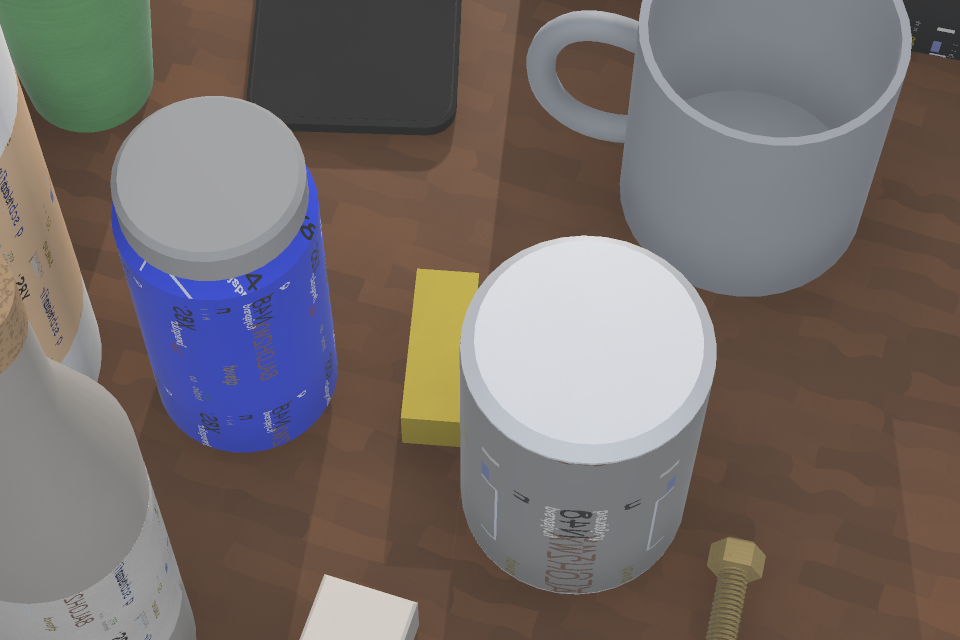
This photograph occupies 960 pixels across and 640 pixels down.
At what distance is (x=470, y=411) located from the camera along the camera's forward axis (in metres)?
0.62

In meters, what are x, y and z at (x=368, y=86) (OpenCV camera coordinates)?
(-0.040, -0.085, 0.777)

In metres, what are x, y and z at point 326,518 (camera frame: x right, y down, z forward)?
(-0.051, 0.065, 0.706)

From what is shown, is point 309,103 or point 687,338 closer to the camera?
point 687,338

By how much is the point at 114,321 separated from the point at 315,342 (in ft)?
0.33

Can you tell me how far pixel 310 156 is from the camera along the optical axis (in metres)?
0.77

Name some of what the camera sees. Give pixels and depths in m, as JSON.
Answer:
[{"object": "block", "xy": [435, 357], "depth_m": 0.712}, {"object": "can", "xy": [581, 411], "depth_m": 0.602}]

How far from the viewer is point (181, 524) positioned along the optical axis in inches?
27.73

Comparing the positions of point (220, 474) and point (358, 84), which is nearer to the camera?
point (220, 474)

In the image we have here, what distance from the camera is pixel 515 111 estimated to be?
2.565 ft

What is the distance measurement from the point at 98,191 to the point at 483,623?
213 millimetres

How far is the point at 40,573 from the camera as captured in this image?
0.55m

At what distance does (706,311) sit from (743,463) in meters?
0.11

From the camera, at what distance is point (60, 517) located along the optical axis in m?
0.54

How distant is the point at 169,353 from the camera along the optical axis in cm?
65.8

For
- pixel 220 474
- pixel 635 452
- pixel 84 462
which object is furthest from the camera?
pixel 220 474

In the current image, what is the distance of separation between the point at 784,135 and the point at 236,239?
250mm

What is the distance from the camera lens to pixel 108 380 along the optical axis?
2.392 ft
